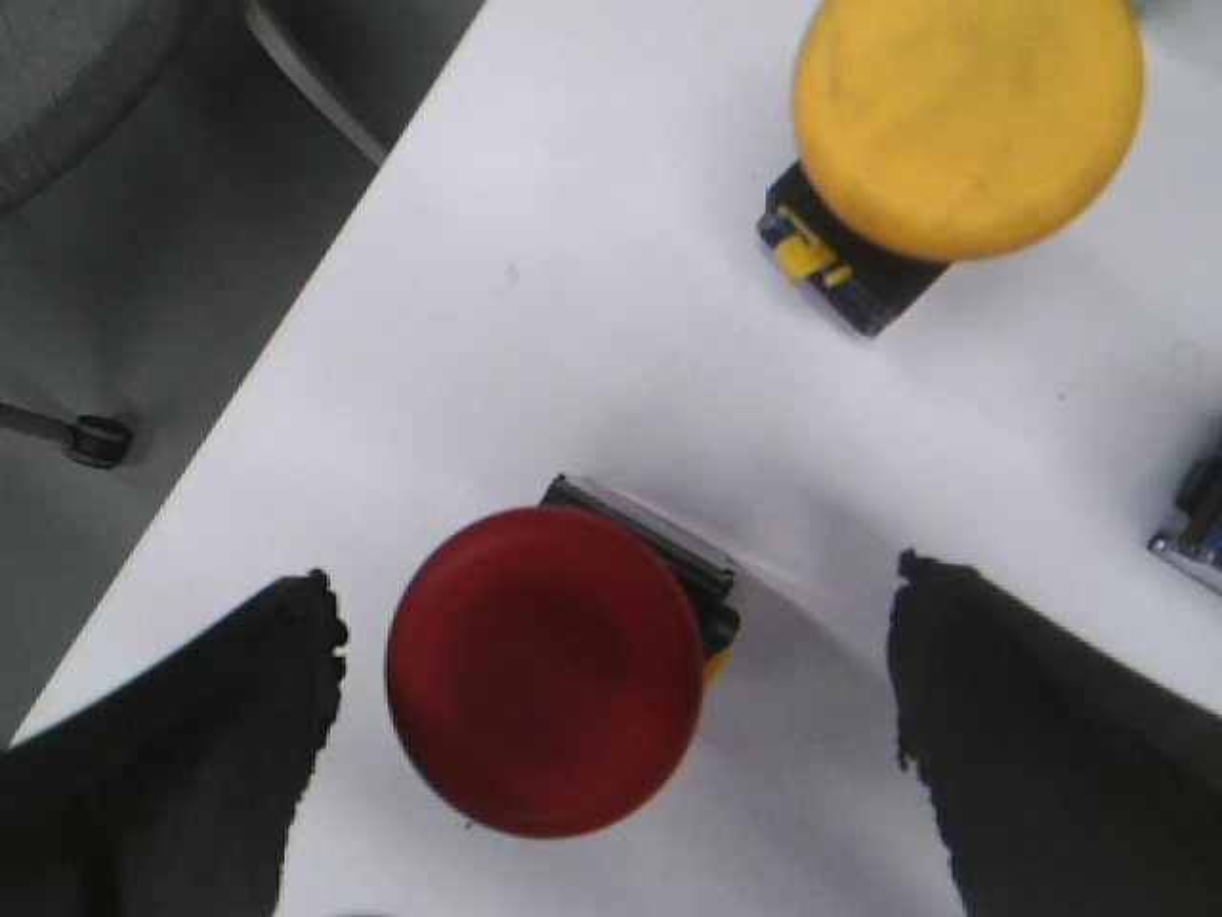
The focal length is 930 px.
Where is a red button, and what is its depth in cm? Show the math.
Pixel: (545, 663)
Opposite edges: (546, 507), (546, 835)
Size in pixels = 835 - 507 = 328 px
Real size ≈ 3.8 cm
Depth = focal length · real size / size in pixels = 930 · 3.8 / 328 = 10.8 cm
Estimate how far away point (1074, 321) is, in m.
0.174
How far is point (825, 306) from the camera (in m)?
0.181
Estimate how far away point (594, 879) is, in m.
0.183
